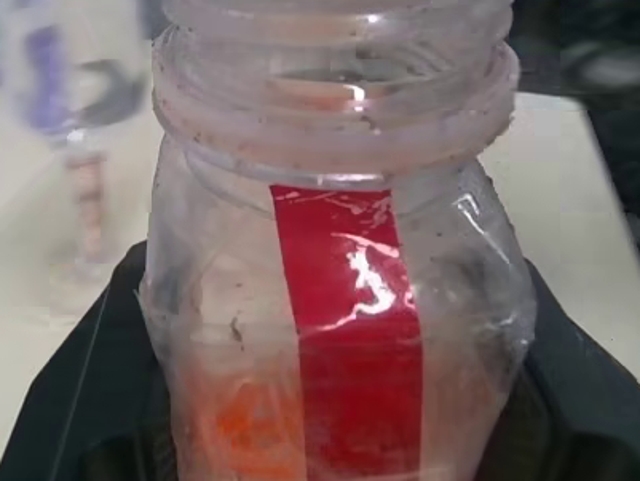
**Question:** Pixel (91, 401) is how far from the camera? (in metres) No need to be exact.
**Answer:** Pixel (91, 401) sits about 0.06 m away.

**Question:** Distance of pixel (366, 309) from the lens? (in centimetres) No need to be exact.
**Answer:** About 6 cm from the camera.

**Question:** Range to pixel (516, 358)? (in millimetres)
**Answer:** Pixel (516, 358) sits about 66 mm away.

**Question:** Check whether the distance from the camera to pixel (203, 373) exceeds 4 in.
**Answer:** no

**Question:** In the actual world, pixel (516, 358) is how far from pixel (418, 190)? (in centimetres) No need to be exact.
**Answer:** Roughly 2 cm in a straight line.

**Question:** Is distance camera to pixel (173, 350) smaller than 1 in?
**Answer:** no

